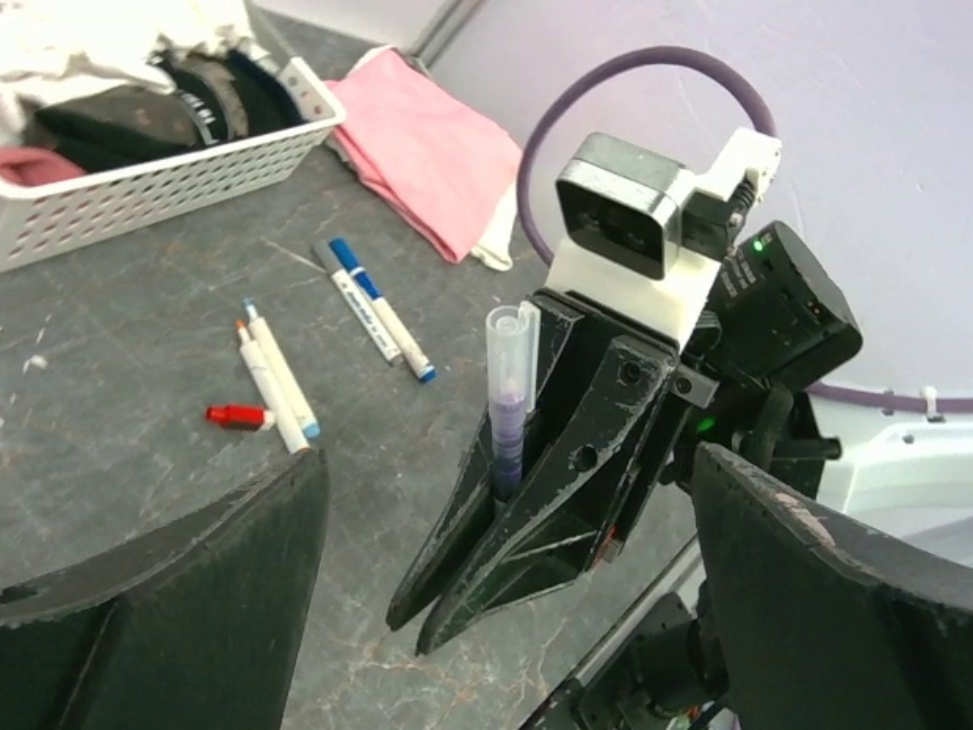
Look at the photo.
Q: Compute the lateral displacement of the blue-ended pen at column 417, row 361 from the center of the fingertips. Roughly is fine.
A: Left: 8 centimeters
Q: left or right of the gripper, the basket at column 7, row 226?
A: Left
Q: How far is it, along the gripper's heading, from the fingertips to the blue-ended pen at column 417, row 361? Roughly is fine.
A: Approximately 29 centimeters
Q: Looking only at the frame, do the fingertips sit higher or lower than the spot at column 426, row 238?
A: Lower
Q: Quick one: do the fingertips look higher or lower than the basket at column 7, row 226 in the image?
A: Lower
